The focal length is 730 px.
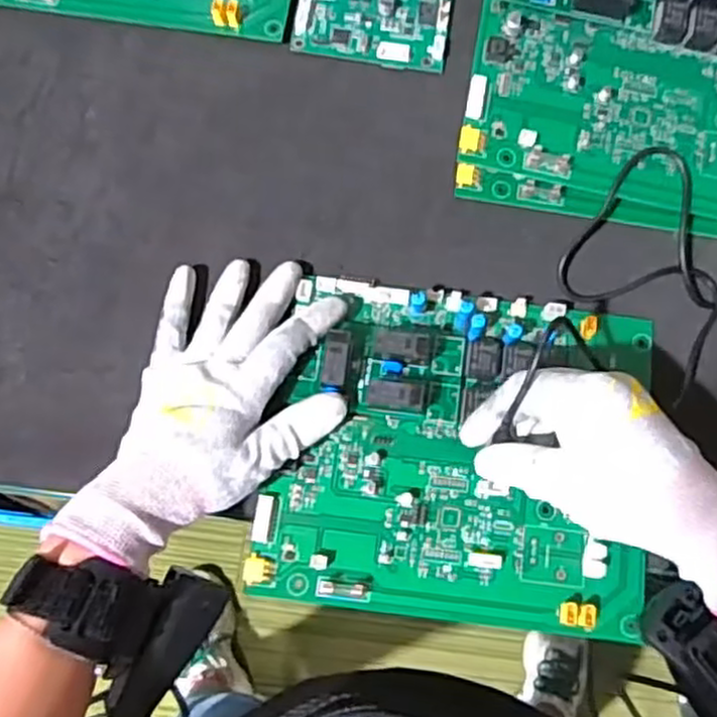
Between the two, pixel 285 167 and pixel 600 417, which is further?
pixel 285 167

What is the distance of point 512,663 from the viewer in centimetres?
114.6

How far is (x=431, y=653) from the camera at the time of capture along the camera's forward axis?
1.170 m

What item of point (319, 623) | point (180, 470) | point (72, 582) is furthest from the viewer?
point (319, 623)

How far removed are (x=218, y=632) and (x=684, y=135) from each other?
1049mm

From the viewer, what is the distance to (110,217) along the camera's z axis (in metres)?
0.443

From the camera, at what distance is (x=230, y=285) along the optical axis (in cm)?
40.8

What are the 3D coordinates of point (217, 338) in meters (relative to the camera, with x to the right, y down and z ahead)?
(-0.074, -0.011, 0.397)

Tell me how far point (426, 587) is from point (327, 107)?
0.288 metres

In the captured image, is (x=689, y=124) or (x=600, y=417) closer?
(x=600, y=417)

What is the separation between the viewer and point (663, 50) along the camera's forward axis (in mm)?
417

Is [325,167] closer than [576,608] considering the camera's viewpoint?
No

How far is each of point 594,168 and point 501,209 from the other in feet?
0.195

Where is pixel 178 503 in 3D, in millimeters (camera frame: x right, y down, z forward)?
(-80, 66, 341)

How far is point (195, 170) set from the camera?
44.6 cm

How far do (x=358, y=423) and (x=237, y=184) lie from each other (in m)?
0.164

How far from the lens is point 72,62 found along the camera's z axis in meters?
0.460

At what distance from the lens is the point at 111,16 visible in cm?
46.0

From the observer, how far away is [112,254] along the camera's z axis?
0.439 metres

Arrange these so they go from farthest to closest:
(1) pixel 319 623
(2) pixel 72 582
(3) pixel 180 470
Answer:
(1) pixel 319 623, (3) pixel 180 470, (2) pixel 72 582

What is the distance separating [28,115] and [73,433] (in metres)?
0.198

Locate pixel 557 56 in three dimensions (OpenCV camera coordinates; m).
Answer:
(0.115, -0.173, 0.412)

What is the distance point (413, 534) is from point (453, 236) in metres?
0.177
